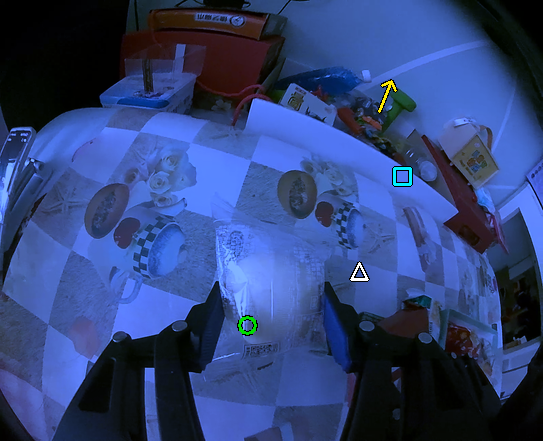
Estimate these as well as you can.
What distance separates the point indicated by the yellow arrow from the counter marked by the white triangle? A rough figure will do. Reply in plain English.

Estimated: 20 in.

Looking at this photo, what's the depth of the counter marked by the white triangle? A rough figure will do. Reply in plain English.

The camera is 7 in from the counter marked by the white triangle.

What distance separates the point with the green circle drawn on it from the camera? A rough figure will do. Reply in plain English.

Maybe 4 in.

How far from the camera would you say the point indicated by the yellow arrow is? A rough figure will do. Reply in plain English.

Maybe 14 in.

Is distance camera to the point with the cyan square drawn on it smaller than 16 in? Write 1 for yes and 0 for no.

1

